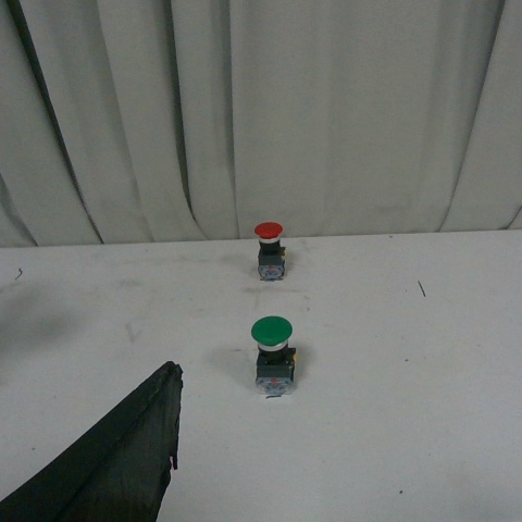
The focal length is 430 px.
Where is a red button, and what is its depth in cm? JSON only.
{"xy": [268, 231], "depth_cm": 58.3}
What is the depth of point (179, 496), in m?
0.348
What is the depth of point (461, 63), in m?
0.582
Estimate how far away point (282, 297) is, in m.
0.582
